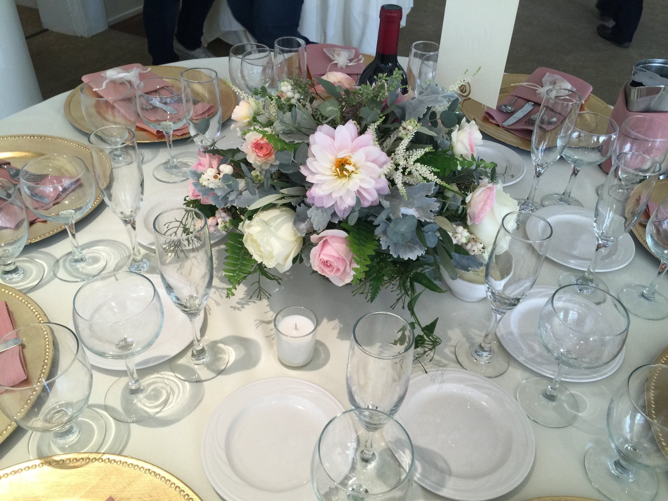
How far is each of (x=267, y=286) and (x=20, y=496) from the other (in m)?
0.48

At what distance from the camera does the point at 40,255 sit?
101 centimetres

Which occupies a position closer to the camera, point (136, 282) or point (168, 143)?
point (136, 282)

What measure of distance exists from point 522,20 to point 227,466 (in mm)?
4698

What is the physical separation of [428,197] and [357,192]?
0.13 m

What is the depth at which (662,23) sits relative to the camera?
14.4 ft

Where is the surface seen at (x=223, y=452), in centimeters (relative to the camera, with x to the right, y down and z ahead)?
(-15, 27, 69)

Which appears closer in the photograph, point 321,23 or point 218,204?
point 218,204

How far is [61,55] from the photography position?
11.8 ft

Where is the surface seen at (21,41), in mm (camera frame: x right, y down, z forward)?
(-1257, -840, 2074)

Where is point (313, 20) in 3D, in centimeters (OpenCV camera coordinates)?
(-10, -115, 258)

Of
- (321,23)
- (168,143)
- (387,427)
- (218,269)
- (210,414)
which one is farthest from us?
(321,23)

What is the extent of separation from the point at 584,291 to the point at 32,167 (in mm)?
1058

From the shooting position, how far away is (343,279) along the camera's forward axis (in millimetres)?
787

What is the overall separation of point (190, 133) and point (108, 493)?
0.80m

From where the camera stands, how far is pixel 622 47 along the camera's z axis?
13.3ft

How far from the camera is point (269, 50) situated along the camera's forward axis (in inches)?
49.5

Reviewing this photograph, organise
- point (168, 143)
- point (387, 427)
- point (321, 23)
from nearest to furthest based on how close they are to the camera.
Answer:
point (387, 427) → point (168, 143) → point (321, 23)

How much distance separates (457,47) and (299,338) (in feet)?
2.23

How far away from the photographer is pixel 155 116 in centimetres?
120

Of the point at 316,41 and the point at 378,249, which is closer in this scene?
the point at 378,249

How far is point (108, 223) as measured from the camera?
3.59ft

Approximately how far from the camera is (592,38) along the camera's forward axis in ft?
13.7
